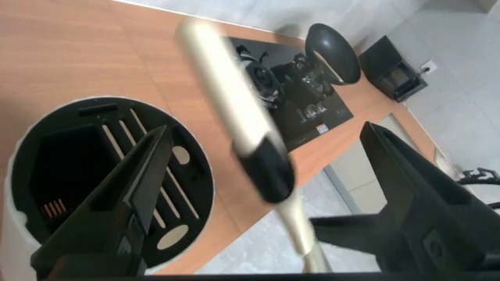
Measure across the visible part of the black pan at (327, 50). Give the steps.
Real size ~ 32.1 cm
Endpoints: (308, 30), (356, 82)
Apparent size = sqrt((356 - 308)**2 + (82 - 30)**2) = 71 px
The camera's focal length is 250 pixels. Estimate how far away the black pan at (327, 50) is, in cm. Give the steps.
Depth = focal length * real size / apparent size = 250 * 32.1 / 71 = 113.0 cm
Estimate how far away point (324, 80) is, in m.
1.078
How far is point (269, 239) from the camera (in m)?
1.728
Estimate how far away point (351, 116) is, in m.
1.266
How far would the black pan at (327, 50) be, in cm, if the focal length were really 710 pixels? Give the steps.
Depth = focal length * real size / apparent size = 710 * 32.1 / 71 = 321.0 cm
